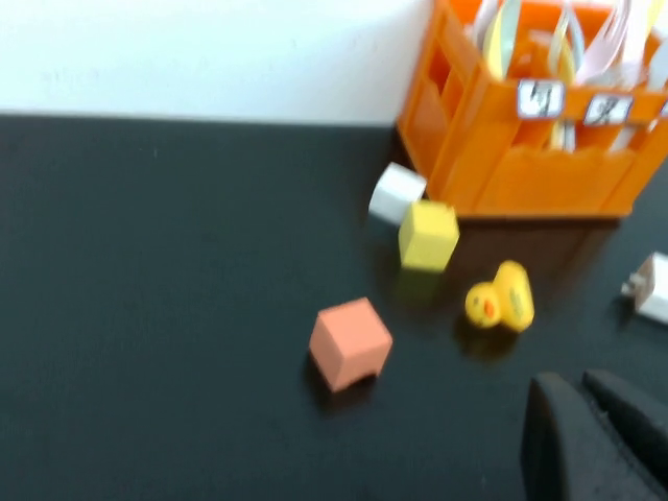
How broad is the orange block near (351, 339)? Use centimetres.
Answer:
5.5 centimetres
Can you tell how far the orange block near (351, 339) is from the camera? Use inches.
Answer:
16.1 inches
